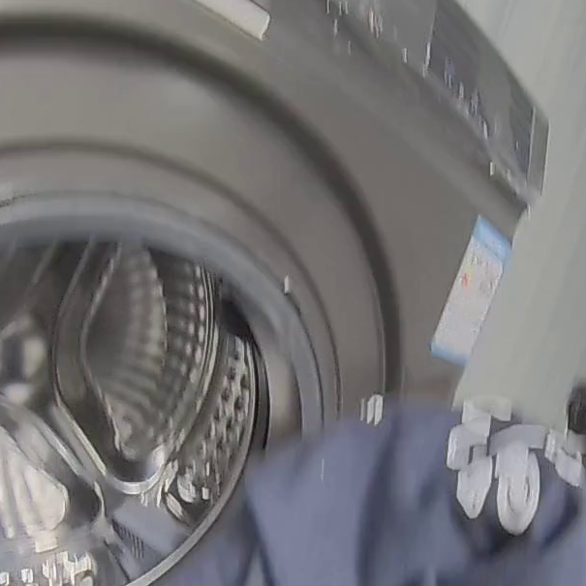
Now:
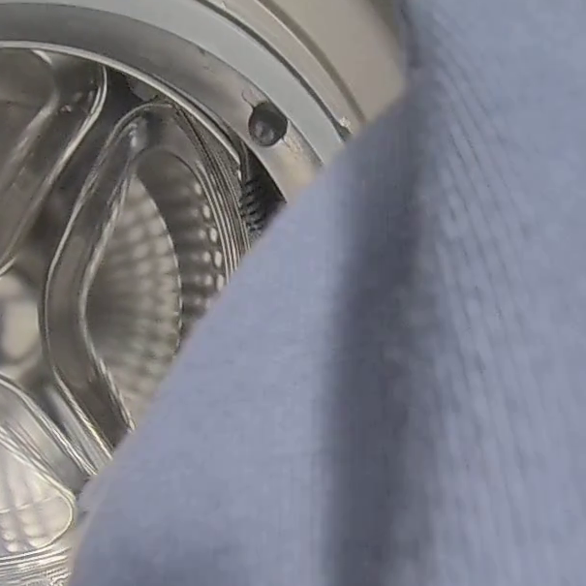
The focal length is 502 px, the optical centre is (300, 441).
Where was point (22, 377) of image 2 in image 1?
[29, 397]
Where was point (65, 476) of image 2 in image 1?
[60, 479]
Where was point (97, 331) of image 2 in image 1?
[92, 354]
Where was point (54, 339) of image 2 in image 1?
[57, 366]
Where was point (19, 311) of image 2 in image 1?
[29, 343]
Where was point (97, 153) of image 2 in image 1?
hidden
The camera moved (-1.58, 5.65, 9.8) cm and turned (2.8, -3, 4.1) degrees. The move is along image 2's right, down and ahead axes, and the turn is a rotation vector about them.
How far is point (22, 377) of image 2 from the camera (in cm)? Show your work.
In image 1: (29, 397)
Lens distortion: too large to triangulate
Depth by eye ~ 40.3 cm
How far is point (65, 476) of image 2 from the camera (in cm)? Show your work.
In image 1: (60, 479)
Lens distortion: too large to triangulate
Depth by eye ~ 46.2 cm
